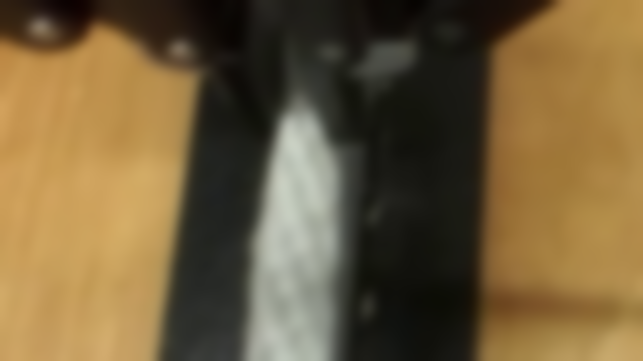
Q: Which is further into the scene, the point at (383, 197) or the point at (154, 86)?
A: Of the point at (383, 197) and the point at (154, 86), the camera is farther from the point at (154, 86).
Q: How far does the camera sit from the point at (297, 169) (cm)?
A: From where the picture was taken, the point at (297, 169) is about 16.3 cm away.
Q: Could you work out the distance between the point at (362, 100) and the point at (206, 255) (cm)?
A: The direct distance between the point at (362, 100) and the point at (206, 255) works out to 5.4 cm.
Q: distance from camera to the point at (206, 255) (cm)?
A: From the lens, the point at (206, 255) is about 18.8 cm away.
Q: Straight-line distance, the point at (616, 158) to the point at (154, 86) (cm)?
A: As the crow flies, the point at (616, 158) to the point at (154, 86) is 14.2 cm.
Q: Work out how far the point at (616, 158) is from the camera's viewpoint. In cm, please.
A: In camera coordinates, the point at (616, 158) has a depth of 23.0 cm.
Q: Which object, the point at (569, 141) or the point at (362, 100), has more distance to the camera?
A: Ranking the point at (569, 141) and the point at (362, 100) by depth, the farther comes out as the point at (569, 141).
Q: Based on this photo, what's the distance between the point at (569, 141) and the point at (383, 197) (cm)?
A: The point at (569, 141) and the point at (383, 197) are 7.9 cm apart.
